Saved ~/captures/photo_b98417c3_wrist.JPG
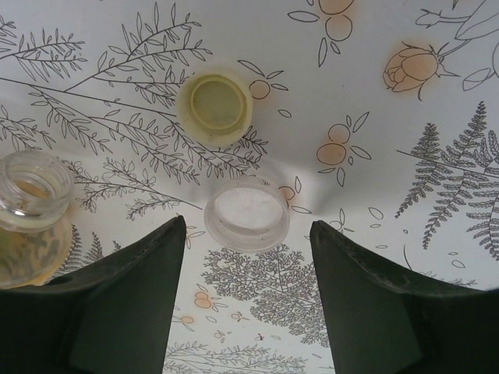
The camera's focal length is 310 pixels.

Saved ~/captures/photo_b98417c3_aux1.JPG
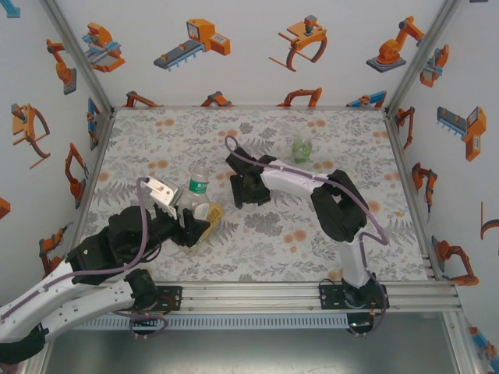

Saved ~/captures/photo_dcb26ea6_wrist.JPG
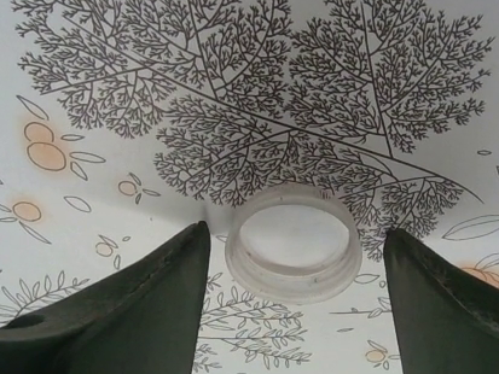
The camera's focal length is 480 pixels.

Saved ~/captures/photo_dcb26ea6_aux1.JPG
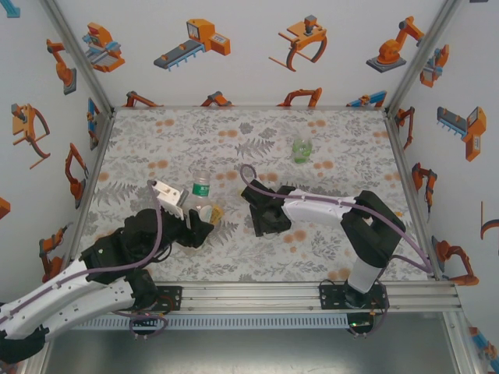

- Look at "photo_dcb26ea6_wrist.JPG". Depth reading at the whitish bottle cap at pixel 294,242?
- About 0.155 meters
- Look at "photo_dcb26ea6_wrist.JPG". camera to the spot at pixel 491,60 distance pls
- About 0.114 meters
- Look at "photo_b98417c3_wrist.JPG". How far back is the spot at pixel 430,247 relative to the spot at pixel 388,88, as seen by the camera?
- About 0.041 meters
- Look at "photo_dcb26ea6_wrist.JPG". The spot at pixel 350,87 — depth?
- About 0.123 meters
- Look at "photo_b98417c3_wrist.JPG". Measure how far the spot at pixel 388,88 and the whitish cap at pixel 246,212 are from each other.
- About 0.086 meters
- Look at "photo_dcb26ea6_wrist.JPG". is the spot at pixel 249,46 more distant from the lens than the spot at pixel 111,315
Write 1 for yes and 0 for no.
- 1
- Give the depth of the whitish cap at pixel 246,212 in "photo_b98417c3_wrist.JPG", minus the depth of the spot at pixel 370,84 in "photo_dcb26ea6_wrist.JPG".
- 0.036 meters
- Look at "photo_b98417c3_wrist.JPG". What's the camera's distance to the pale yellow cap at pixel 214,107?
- About 0.129 meters
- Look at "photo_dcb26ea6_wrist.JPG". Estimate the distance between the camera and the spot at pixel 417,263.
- About 0.107 meters
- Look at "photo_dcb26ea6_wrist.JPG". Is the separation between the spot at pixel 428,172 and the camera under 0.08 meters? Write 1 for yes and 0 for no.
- 0
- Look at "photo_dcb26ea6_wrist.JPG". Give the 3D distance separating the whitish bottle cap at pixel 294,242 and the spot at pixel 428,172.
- About 0.048 meters
